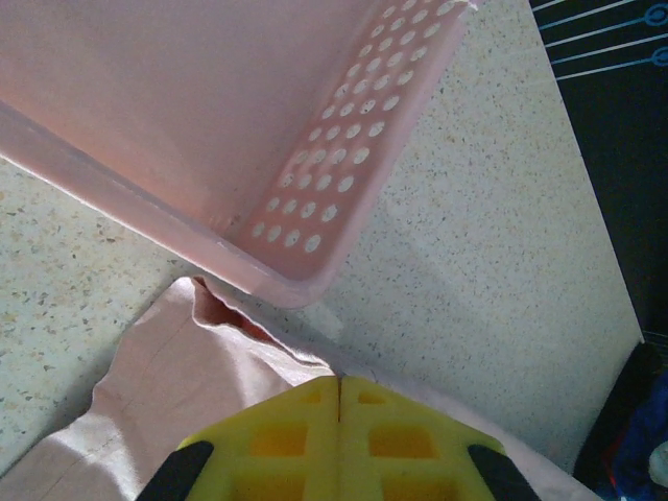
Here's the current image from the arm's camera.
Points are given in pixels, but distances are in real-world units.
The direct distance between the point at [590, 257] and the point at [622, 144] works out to 5.9 in.
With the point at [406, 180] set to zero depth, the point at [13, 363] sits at -4.8 in.
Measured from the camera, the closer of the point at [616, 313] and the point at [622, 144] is the point at [622, 144].
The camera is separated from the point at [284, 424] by 2.8 in.
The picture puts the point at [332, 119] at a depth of 8.3 in.
